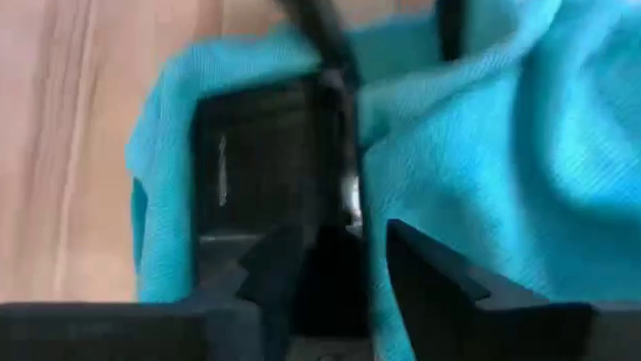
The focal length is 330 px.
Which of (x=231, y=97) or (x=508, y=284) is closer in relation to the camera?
(x=508, y=284)

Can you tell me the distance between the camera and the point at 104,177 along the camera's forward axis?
18.1 cm

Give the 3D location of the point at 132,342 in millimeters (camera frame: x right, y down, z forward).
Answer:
(-20, 17, 35)

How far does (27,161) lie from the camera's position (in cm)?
19.7

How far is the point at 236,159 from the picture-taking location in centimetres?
12.9

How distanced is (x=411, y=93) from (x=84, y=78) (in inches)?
7.63

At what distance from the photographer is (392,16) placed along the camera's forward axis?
0.16 metres

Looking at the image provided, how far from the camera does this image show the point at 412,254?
84mm

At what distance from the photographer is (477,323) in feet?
0.19

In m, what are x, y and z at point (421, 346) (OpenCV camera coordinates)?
(0.025, 0.040, 0.081)

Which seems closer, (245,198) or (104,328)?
(104,328)

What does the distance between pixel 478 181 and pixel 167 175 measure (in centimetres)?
11.4

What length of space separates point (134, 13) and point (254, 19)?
8.2 cm

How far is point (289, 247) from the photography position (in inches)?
3.36

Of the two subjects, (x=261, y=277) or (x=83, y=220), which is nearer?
(x=261, y=277)

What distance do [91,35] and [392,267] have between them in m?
0.23

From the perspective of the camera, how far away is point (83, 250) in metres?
0.17
